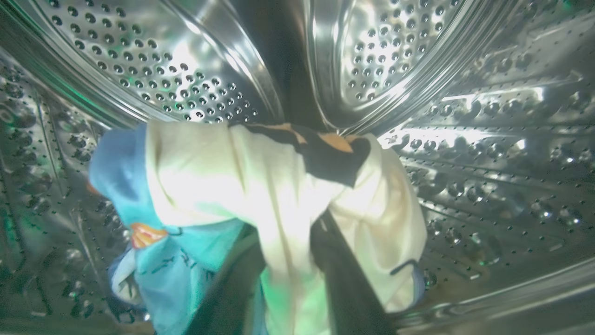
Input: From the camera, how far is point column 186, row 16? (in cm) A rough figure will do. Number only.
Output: 18
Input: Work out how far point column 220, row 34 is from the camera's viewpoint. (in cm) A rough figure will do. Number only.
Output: 20
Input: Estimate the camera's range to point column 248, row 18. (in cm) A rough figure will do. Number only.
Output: 19
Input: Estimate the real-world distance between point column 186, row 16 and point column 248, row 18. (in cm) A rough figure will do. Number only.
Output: 5
